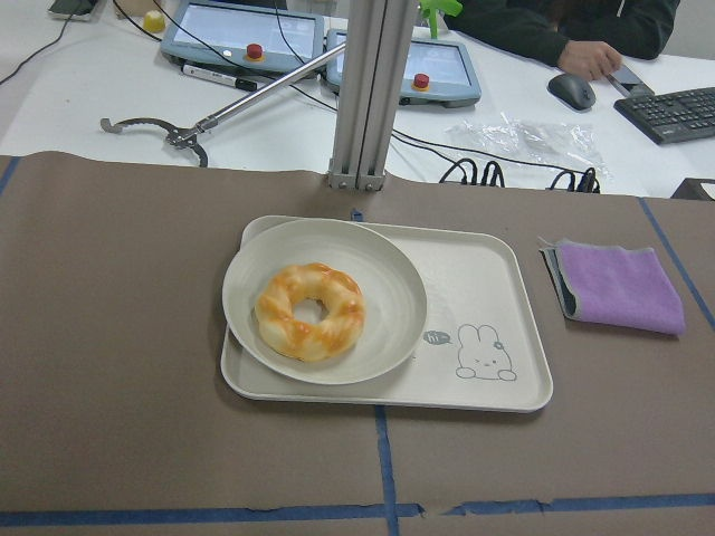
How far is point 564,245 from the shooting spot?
0.624 m

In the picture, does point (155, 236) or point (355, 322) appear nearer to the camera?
point (355, 322)

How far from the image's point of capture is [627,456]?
0.467 meters

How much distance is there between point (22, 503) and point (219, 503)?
140mm

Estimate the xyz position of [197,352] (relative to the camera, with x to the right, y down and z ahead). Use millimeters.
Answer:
(-146, 74, 474)

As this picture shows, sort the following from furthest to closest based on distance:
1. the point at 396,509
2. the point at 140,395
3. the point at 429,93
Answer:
the point at 429,93 > the point at 140,395 > the point at 396,509

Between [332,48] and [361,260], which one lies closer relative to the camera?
[361,260]

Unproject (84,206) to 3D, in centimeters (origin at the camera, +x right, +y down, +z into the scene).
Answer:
(-30.1, -7.1, 57.1)

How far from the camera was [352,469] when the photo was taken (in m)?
0.425

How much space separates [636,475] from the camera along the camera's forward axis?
0.456 metres

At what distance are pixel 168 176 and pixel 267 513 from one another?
1.327 ft

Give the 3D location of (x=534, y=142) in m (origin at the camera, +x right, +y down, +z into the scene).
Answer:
(0.329, -0.240, 0.968)

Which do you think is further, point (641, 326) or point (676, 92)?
point (676, 92)

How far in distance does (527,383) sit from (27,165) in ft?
1.969

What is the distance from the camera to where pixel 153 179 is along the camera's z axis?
24.15 inches

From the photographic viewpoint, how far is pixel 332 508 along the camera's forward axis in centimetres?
40.3

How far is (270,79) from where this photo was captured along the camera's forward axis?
3.179 feet

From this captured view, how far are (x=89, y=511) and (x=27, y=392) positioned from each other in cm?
11.9

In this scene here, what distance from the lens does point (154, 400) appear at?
43.9 centimetres

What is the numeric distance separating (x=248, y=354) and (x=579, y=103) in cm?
90.7

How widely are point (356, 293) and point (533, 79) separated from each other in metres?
0.853

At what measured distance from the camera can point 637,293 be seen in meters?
0.579

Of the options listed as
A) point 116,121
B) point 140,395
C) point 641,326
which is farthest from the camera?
point 116,121
